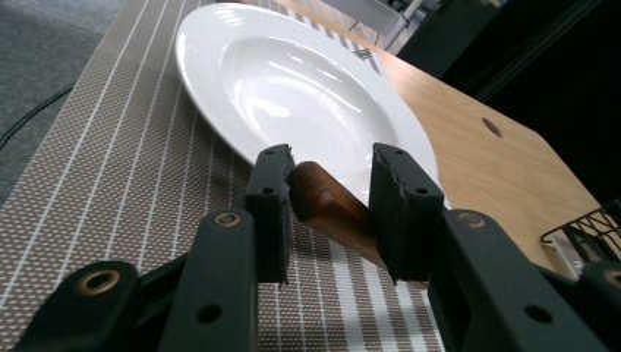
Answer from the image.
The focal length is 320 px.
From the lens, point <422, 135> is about 0.278 m away.
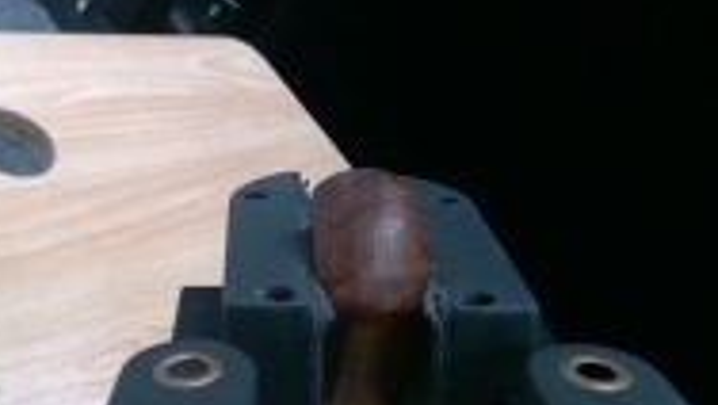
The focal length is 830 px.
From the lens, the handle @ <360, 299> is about 0.088 m away.
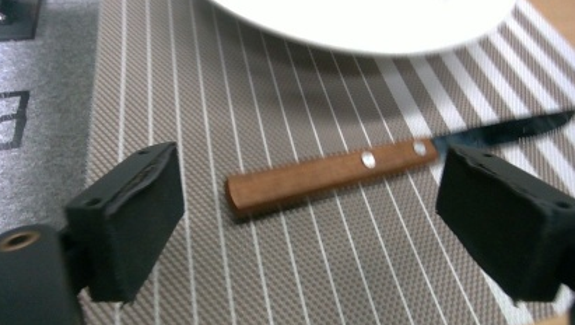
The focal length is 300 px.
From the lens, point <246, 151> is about 0.140 m away.
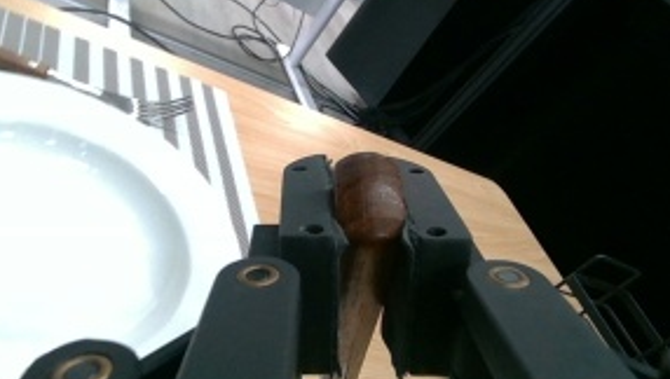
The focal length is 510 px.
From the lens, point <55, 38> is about 0.392 m away.
